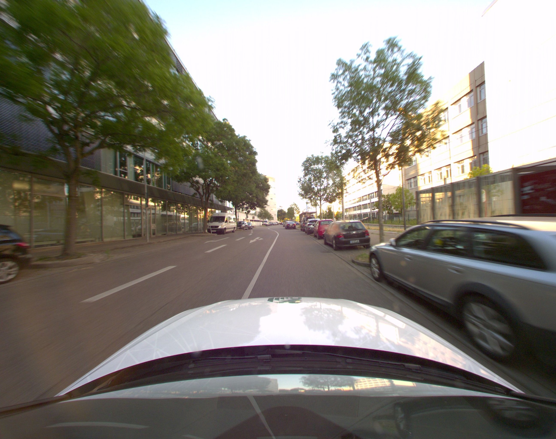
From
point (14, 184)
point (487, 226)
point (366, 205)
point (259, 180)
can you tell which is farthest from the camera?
point (366, 205)

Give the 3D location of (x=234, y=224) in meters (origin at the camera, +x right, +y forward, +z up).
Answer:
(-6.37, 27.80, -0.78)

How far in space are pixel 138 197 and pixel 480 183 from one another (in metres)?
22.3

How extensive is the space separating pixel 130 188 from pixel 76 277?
37.1 ft

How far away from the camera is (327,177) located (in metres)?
18.3

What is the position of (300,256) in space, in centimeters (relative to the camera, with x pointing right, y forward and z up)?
(80, 885, -158)

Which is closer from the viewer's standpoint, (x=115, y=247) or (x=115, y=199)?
(x=115, y=247)

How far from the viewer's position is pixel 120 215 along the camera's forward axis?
15.3m

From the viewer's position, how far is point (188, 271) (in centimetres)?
626

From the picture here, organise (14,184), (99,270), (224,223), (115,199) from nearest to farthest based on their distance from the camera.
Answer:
(99,270), (14,184), (115,199), (224,223)

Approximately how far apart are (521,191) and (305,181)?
45.1ft

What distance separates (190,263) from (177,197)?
51.4 ft

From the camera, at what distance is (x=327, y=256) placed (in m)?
8.73

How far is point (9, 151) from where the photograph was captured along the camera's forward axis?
22.0ft

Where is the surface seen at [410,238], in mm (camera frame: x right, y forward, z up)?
(2384, 3866, -363)

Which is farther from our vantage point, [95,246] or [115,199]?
[115,199]

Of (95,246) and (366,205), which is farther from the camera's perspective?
(366,205)

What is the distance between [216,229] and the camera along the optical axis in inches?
903

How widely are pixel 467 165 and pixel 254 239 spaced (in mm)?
34416

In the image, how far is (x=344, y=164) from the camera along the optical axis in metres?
7.53

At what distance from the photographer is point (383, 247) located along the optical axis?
467 cm

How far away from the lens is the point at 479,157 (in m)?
28.7

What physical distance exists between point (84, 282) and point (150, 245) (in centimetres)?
854
